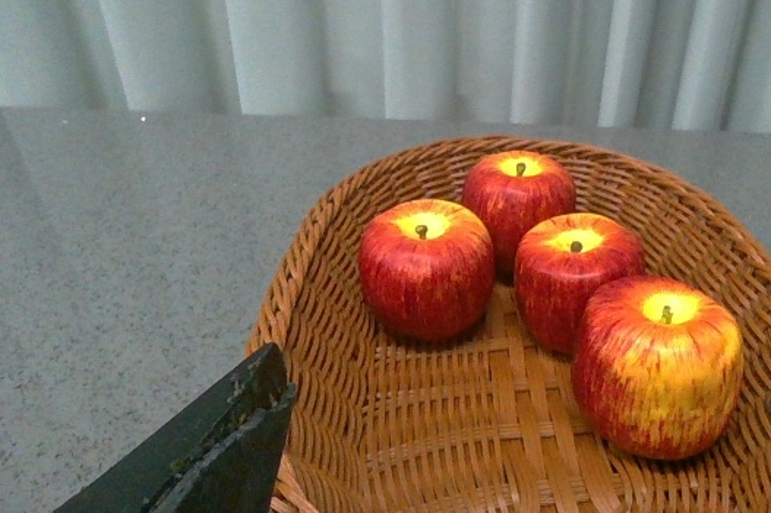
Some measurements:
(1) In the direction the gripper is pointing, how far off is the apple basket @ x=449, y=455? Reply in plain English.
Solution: It's 3.5 in.
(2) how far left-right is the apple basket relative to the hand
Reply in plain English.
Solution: Estimate: 0.6 in left.
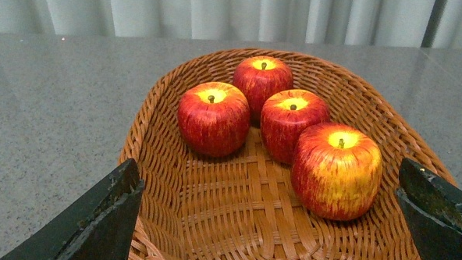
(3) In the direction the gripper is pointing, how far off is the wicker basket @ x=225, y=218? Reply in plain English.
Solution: It's 3.5 in.
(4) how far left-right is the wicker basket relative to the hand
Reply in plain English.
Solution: Estimate: 0.6 in left.
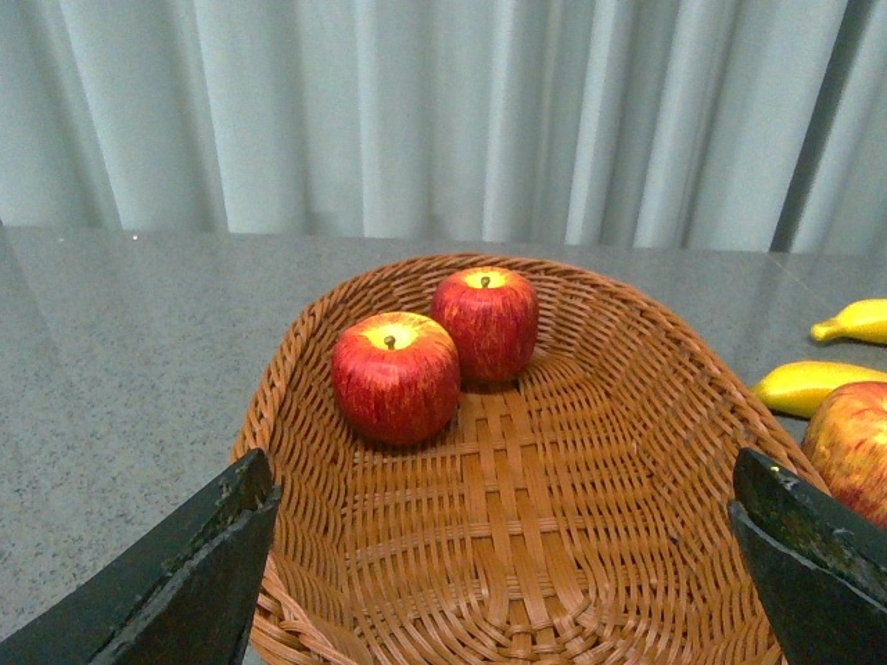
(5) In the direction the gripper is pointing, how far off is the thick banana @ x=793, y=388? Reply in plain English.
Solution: It's 8.4 in.
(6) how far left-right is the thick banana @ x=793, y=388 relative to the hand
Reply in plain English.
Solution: Estimate: 8.6 in right.
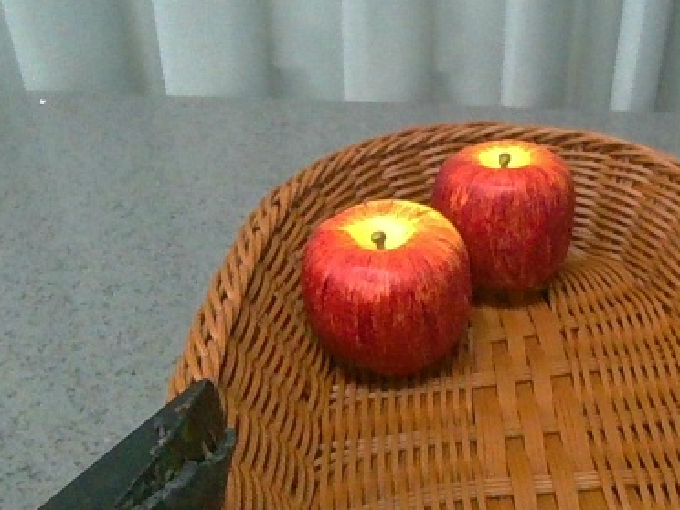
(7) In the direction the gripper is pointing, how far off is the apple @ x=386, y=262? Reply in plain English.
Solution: It's 6.4 in.
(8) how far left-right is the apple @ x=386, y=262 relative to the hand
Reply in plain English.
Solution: Estimate: 1.3 in left.
